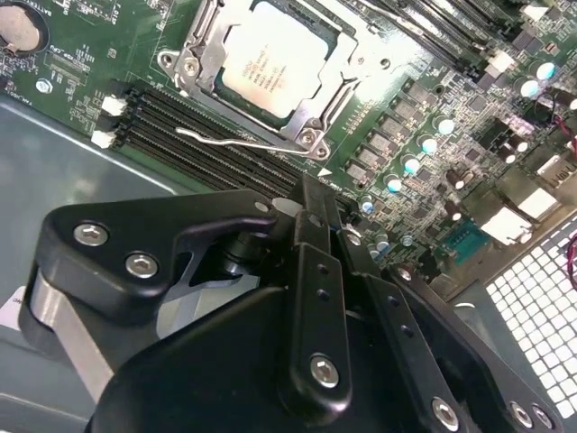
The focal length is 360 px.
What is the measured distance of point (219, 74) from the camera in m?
0.179

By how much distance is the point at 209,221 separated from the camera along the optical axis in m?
0.094

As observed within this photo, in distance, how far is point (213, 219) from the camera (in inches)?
3.74

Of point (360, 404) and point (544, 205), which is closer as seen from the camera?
point (360, 404)

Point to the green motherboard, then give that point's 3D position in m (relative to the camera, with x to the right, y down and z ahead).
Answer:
[406, 118], at (0.062, -0.050, 0.186)

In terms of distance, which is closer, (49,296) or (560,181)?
(49,296)

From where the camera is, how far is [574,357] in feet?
0.495

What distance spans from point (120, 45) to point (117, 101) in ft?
0.096

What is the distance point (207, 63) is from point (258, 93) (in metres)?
0.028

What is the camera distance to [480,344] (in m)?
0.097

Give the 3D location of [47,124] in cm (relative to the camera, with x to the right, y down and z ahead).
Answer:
(-13.4, -5.0, 19.7)

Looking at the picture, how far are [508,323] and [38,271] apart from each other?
0.676 feet

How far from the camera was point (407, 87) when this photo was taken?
18.1cm

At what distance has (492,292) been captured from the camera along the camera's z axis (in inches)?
7.94

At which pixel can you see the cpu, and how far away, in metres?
(271,63), 0.173 metres

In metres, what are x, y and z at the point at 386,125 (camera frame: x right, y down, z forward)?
(0.053, -0.047, 0.189)

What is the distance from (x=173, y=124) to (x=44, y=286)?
14.4 centimetres

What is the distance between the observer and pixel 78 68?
186mm

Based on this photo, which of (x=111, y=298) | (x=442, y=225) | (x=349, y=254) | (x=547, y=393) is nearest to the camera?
(x=111, y=298)

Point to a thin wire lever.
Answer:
(239,142)
